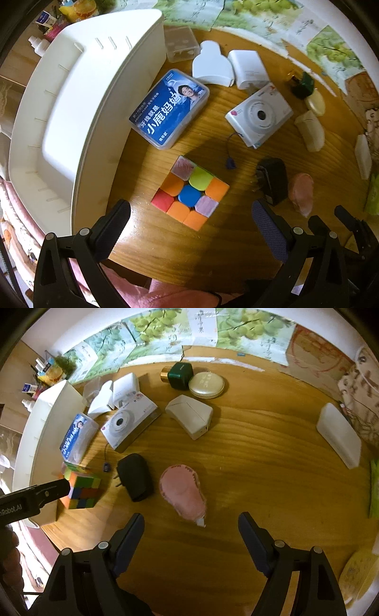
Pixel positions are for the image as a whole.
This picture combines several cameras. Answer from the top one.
Width of the colourful puzzle cube located at (190, 192) please. Give it in centimetres. Just the number.

5.3

